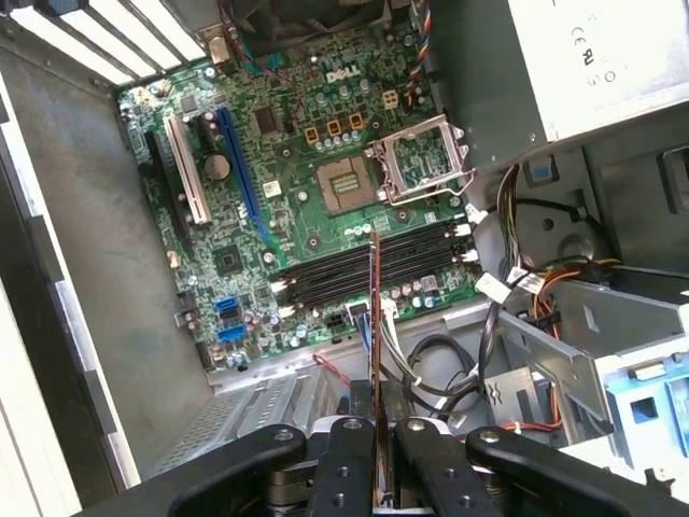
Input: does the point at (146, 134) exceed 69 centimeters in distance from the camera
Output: No
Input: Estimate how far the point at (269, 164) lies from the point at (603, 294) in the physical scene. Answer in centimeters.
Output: 25.6 centimeters
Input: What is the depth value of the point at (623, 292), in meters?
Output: 0.254 meters
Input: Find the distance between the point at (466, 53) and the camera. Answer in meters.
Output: 0.263 meters
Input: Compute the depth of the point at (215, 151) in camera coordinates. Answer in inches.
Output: 13.5 inches
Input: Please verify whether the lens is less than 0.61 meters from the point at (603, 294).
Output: Yes
